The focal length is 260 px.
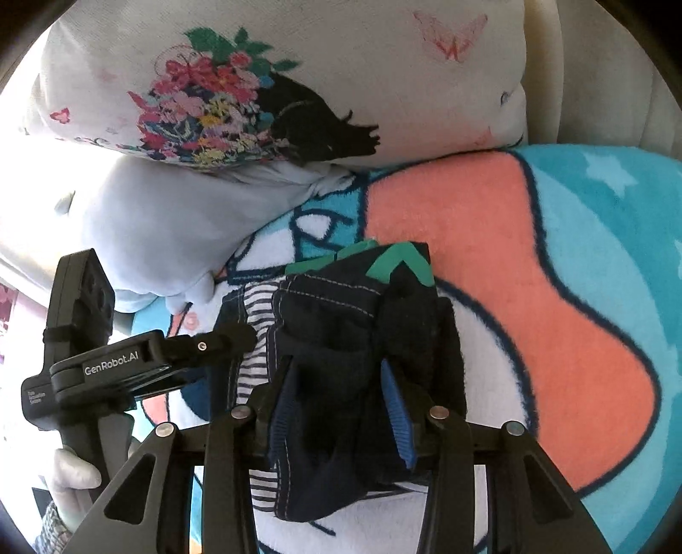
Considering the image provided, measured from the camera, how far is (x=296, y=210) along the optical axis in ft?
0.764

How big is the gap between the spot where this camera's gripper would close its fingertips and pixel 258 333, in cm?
5.9

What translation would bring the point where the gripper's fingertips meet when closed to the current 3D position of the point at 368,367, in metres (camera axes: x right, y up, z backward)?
(0.012, 0.004, 0.019)

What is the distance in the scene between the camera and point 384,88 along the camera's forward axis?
0.320 feet

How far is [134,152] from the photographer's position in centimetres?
13.4

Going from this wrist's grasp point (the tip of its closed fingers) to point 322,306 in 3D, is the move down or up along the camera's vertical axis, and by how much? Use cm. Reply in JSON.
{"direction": "up", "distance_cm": 3.0}

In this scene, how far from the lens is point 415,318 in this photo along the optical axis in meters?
0.114

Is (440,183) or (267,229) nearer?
(440,183)

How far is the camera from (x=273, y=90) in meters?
0.093

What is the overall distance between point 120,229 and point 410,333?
0.262m

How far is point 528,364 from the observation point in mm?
113

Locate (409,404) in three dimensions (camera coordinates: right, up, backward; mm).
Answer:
(24, -37, -79)

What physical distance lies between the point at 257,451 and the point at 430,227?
161 millimetres

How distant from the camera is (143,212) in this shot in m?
0.181

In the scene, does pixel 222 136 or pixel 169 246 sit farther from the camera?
pixel 169 246

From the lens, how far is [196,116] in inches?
4.04

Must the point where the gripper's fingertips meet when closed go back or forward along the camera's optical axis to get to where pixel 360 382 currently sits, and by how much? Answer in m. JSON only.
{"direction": "back", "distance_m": 0.020}

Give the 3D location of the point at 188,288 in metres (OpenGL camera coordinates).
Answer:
(-0.168, 0.005, -0.262)

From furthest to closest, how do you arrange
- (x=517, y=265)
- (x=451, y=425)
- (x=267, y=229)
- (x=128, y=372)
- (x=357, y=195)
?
(x=267, y=229)
(x=357, y=195)
(x=517, y=265)
(x=128, y=372)
(x=451, y=425)

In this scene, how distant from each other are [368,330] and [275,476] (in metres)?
0.091

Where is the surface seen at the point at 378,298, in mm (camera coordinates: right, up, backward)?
(19, -3, -123)

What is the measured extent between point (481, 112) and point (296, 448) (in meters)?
0.216

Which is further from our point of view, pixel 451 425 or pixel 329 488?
pixel 329 488

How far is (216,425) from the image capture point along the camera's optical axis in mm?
66

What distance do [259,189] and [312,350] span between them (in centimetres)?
15.8

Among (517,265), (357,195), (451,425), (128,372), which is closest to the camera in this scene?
(451,425)

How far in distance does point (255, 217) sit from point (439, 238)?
0.529ft
